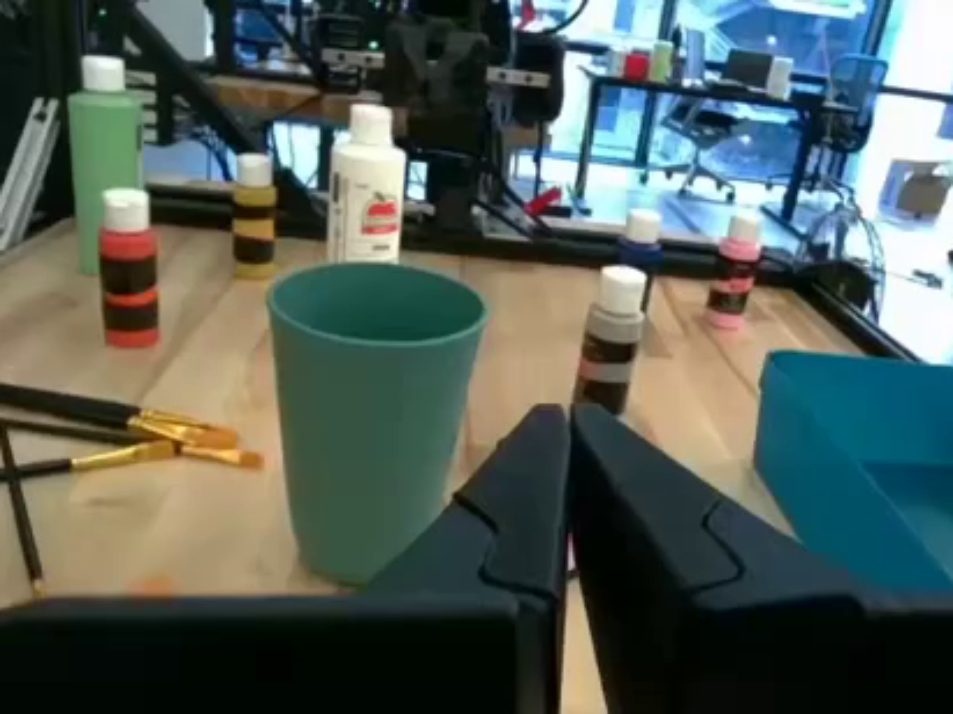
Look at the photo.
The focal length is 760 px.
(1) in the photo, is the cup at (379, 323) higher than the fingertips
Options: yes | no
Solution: yes
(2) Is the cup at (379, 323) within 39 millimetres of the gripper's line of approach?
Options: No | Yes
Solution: No
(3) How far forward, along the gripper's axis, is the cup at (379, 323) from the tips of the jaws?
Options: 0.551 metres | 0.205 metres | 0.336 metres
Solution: 0.205 metres
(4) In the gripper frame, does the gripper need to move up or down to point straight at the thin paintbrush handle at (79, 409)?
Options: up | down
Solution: down
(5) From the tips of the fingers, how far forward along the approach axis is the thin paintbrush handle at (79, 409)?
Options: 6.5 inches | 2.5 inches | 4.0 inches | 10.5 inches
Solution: 10.5 inches
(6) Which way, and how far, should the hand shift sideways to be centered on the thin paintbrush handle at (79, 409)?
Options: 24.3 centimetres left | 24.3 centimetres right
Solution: 24.3 centimetres left
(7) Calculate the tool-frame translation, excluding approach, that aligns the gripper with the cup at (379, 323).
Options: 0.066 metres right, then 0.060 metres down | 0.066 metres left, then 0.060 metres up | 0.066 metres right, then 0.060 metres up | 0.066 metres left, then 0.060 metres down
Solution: 0.066 metres left, then 0.060 metres down
